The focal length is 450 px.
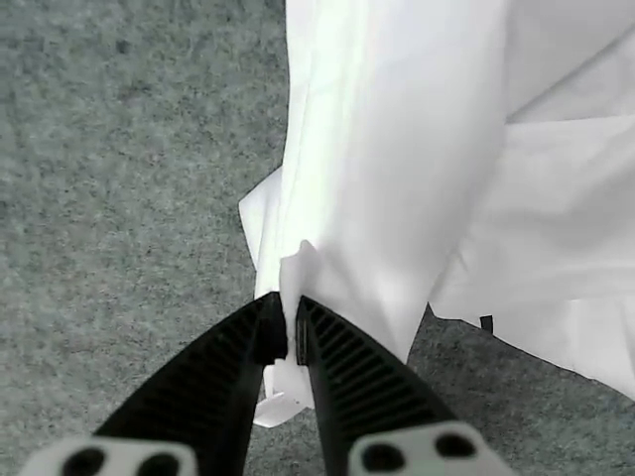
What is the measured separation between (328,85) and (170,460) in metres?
0.123

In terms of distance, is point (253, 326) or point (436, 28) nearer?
point (253, 326)

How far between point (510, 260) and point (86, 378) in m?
0.201

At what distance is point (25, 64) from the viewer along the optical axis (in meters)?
0.156

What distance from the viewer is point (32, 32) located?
0.498 ft

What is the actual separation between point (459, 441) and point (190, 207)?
0.442 feet

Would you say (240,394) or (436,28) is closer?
(240,394)

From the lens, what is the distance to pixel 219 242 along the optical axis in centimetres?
18.7

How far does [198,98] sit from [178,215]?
0.048 metres

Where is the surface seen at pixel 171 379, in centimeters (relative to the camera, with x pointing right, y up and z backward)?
(-2.8, -3.0, -9.3)

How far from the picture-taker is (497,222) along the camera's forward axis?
6.88 inches

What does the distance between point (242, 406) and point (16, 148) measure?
13.8 cm

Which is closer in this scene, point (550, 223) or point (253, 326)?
point (253, 326)

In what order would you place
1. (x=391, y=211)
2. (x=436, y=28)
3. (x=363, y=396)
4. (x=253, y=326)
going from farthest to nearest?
(x=391, y=211) → (x=436, y=28) → (x=253, y=326) → (x=363, y=396)

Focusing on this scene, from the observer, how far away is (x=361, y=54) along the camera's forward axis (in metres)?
0.150

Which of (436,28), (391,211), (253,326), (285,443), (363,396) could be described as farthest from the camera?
(285,443)

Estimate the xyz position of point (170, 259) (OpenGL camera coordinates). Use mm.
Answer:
(-57, -11, -191)

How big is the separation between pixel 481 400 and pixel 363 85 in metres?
0.166

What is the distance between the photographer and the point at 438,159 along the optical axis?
16.1 cm

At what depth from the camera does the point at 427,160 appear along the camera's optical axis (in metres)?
0.162

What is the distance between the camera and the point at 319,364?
0.103 m

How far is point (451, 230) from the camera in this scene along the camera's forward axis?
0.579 feet

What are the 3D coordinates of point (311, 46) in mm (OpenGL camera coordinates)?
(2, 62, -150)
